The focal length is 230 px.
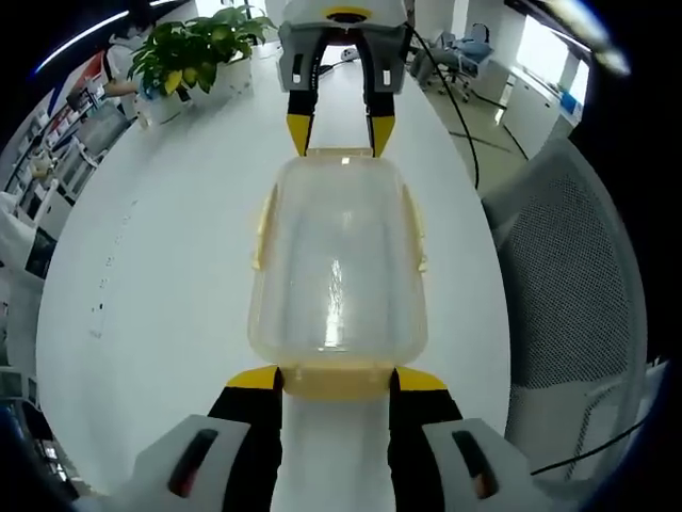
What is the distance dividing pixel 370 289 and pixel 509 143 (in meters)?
2.83

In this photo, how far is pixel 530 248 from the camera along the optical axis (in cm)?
21.2

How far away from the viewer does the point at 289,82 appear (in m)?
0.14

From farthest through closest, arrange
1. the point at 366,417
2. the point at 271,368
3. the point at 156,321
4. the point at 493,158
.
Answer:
the point at 493,158
the point at 156,321
the point at 366,417
the point at 271,368

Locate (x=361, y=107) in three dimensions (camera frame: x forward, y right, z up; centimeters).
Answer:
(38.1, 5.0, 32.2)

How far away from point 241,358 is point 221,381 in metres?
0.04

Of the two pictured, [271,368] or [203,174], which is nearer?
[271,368]

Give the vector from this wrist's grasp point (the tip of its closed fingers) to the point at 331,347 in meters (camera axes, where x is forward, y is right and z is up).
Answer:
(0.054, -0.002, -0.018)

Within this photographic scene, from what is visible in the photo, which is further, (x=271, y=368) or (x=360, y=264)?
(x=360, y=264)

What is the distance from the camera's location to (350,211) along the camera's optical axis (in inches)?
8.65

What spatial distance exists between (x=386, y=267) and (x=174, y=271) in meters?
0.26

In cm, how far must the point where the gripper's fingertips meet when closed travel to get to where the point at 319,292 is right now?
7.8

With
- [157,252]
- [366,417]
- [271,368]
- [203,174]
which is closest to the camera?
[271,368]

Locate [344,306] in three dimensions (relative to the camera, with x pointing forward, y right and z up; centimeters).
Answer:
(19.2, 0.6, -3.6)

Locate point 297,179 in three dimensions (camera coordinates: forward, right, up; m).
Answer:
(0.226, -0.042, 0.090)

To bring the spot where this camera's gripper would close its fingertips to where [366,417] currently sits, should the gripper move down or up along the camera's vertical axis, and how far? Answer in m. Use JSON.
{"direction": "down", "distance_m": 0.089}

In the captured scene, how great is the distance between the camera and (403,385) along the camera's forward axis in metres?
0.09

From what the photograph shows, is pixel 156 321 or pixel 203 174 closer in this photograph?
pixel 156 321

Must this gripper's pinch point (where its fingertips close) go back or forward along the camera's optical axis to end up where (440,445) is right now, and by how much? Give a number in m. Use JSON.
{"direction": "back", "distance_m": 0.078}

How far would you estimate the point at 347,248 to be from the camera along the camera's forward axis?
0.21m

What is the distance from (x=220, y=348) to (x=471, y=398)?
0.27m

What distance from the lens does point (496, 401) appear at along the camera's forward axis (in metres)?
0.17

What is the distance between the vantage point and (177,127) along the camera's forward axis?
41.5 cm

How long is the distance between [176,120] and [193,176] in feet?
1.30

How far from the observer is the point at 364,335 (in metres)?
0.18

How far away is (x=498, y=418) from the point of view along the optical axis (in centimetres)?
15.7

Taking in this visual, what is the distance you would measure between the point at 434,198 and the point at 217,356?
1.052 ft
